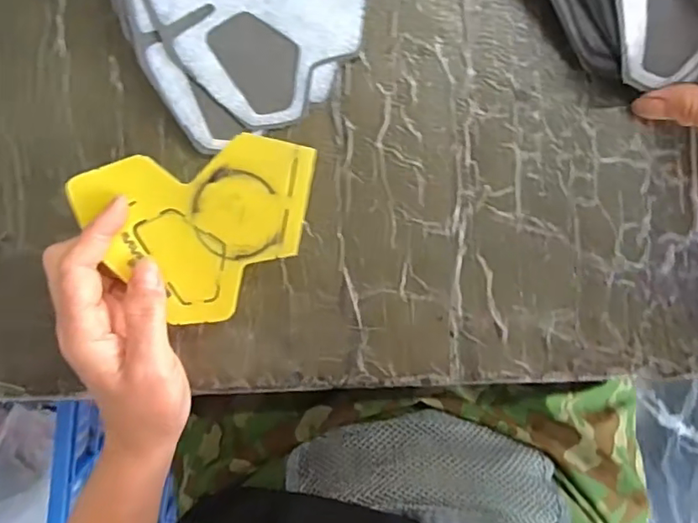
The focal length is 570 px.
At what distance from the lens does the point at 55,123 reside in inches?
13.34

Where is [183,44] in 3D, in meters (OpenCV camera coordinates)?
(-0.094, -0.123, 0.311)

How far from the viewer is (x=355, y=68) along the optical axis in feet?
1.100

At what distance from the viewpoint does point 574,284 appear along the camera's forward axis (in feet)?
1.145

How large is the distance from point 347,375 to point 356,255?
7.4 cm

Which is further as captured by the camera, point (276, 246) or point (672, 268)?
point (672, 268)

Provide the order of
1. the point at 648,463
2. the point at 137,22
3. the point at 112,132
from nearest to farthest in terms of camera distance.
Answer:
the point at 137,22, the point at 112,132, the point at 648,463

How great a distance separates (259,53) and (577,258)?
0.221 metres

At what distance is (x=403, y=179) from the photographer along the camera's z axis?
1.126ft

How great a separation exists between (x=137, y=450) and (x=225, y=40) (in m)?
0.229

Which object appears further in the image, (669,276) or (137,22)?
(669,276)

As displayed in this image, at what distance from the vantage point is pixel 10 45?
1.083 feet

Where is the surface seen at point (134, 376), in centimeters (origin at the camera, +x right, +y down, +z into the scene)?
(-10.8, 5.7, 28.5)

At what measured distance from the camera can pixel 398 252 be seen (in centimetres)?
34.7

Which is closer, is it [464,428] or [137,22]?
[137,22]

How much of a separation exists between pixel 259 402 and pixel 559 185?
26.3 centimetres

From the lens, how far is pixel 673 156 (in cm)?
34.2

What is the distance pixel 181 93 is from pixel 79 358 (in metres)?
0.155

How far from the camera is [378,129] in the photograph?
1.116 ft

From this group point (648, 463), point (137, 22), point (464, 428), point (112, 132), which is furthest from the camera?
point (648, 463)

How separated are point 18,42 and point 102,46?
5.2 centimetres

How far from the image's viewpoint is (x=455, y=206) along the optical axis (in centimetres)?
34.5

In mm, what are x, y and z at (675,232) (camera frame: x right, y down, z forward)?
(188, -18, 345)
